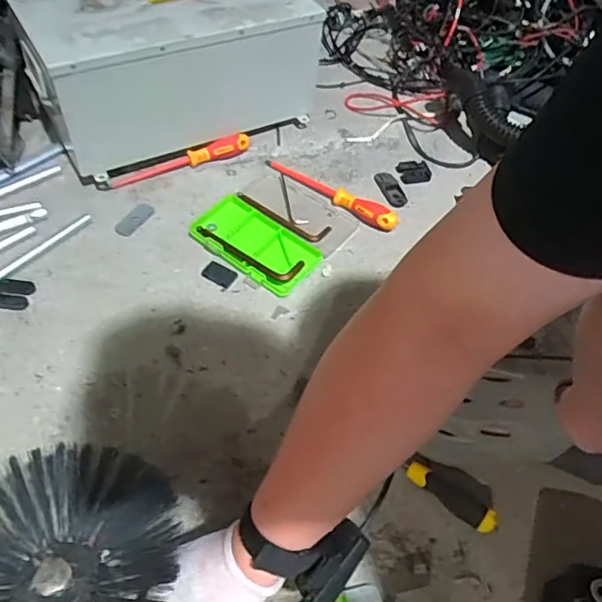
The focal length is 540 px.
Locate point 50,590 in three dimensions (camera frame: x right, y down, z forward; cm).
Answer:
(-20.6, 23.8, 44.5)

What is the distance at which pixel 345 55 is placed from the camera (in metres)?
1.138

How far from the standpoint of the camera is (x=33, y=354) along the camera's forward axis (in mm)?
685

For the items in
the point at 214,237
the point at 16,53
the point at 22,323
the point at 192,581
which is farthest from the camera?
the point at 16,53

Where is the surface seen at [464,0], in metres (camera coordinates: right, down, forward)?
(0.343, -0.632, 1.137)

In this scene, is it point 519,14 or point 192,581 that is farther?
point 519,14

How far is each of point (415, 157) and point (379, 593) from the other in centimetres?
70.9

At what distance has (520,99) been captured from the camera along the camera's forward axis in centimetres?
103.0

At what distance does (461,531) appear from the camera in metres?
0.595

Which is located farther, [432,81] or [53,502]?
[432,81]

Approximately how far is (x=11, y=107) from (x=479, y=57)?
869mm

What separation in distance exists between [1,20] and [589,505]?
3.831 ft

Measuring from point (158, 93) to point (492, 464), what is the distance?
70.0 centimetres

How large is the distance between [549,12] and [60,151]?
3.173 feet

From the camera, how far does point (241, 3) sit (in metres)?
0.842

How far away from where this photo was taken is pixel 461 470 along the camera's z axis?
0.628 m

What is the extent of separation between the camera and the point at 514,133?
949 mm

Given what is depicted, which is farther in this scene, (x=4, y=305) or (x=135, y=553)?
(x=4, y=305)

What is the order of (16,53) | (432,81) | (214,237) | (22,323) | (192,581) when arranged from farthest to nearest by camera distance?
(432,81), (16,53), (214,237), (22,323), (192,581)

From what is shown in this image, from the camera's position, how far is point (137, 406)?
656 mm

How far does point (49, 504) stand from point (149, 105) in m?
0.606

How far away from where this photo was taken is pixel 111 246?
79.5cm

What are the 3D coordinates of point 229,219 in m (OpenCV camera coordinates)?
(-0.109, -0.124, 0.828)
